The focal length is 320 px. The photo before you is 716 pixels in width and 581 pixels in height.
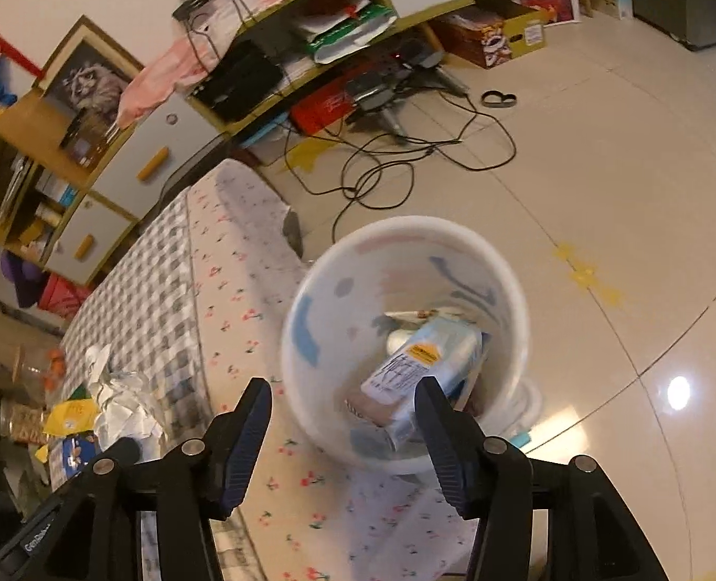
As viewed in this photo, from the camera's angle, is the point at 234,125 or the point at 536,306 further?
the point at 234,125

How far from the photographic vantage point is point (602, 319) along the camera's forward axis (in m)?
0.400

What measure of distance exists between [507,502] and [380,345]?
322mm

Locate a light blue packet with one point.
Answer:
[425, 358]

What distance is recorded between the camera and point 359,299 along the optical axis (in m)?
0.315

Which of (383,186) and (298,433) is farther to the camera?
(383,186)

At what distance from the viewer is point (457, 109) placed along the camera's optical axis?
69.1 centimetres

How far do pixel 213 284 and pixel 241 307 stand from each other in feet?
0.194

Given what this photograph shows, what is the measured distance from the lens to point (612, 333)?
38.6 cm

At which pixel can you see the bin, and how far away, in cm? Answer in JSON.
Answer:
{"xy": [320, 269], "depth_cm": 26.5}

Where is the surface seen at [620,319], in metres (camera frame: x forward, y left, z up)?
(0.386, -0.417, -0.040)

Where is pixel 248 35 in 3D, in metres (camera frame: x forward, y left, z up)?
(0.676, 0.301, 0.739)

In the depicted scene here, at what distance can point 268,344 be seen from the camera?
0.263m

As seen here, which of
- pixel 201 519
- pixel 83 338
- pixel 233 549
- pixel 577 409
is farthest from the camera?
pixel 83 338

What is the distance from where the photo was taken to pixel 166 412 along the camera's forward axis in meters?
0.270

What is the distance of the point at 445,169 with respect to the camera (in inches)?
24.91

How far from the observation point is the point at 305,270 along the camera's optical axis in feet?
1.657

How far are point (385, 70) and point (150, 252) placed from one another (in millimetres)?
728

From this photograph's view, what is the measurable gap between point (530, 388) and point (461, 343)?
0.417 feet
